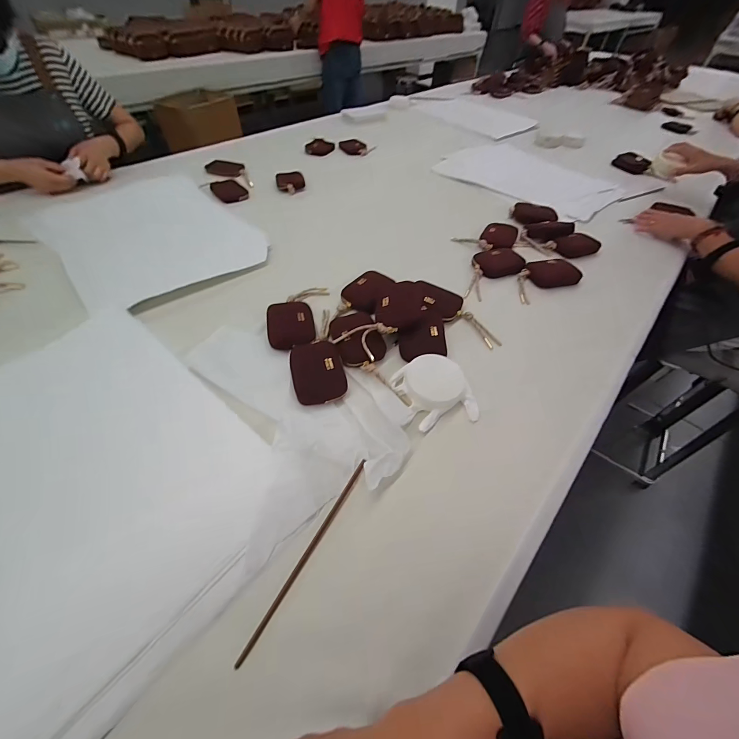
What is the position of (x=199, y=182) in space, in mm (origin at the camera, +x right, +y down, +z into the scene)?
(-502, -550, 959)

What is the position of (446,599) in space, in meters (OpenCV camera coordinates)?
(0.087, 0.260, 0.369)

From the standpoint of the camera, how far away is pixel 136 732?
11.64 inches

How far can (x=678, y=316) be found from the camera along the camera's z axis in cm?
96.2

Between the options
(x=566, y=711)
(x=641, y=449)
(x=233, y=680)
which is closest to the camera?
(x=566, y=711)

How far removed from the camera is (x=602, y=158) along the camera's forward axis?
131.0 centimetres

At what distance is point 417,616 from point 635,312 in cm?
72.1

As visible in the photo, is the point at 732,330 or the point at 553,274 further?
the point at 732,330

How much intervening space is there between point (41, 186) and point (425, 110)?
155.7 cm

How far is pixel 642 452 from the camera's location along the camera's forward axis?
1388 millimetres

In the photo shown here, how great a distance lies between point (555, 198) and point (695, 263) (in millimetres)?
521

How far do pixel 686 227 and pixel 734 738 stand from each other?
3.669 ft

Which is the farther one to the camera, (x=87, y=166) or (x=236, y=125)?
(x=236, y=125)

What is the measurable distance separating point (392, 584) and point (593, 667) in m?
0.198

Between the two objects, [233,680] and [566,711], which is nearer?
[566,711]

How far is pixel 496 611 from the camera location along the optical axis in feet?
1.185

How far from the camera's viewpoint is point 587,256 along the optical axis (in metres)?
0.829

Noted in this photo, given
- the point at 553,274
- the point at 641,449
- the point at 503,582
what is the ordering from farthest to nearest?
1. the point at 641,449
2. the point at 553,274
3. the point at 503,582

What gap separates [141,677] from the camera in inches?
12.32

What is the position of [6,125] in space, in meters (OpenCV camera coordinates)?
(-0.929, -0.623, 0.833)

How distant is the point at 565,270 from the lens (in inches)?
29.45

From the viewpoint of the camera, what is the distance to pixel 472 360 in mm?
581

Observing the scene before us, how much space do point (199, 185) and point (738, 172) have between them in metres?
1.643
